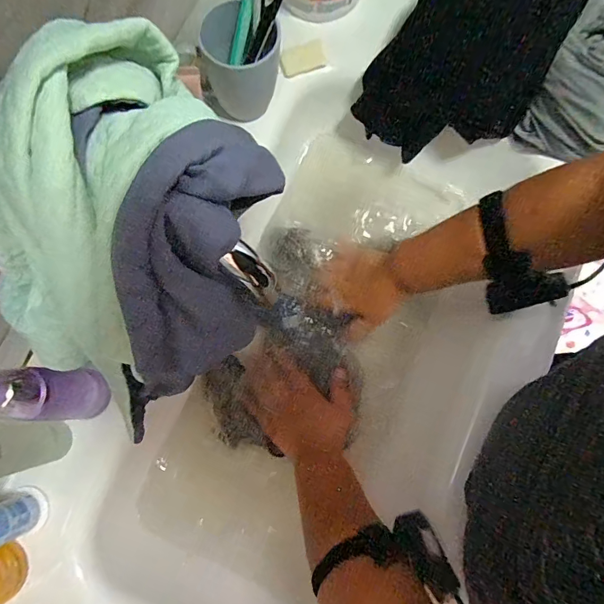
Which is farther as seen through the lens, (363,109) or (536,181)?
(363,109)

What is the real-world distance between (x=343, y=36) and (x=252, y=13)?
222 millimetres

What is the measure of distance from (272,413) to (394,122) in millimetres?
395

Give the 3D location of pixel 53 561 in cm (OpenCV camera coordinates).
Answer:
(-24.6, 25.8, 36.1)

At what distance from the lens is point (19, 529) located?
0.333m

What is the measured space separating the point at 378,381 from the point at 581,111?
35.7 cm

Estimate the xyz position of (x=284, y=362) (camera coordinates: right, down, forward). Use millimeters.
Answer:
(-23, 82, 516)

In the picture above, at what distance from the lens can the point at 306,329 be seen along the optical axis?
0.529 meters

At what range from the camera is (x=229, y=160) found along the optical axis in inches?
8.64

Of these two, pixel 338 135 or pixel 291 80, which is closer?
pixel 291 80

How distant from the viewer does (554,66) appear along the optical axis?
438mm

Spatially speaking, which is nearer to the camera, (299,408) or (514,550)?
(514,550)

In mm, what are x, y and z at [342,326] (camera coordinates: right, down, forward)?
(54, 34, 529)

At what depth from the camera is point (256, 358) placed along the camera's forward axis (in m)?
0.512

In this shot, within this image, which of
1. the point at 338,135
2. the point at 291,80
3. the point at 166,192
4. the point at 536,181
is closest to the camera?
the point at 166,192

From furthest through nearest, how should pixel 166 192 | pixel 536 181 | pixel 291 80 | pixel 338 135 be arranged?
pixel 338 135, pixel 291 80, pixel 536 181, pixel 166 192

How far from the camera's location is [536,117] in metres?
0.468

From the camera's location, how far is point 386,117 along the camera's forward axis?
1.678 feet

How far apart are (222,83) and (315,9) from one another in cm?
16.4

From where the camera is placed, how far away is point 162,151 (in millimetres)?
184

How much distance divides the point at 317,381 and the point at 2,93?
42.2 centimetres

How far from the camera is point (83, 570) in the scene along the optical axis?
364 millimetres

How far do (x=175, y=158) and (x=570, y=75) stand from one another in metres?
0.434
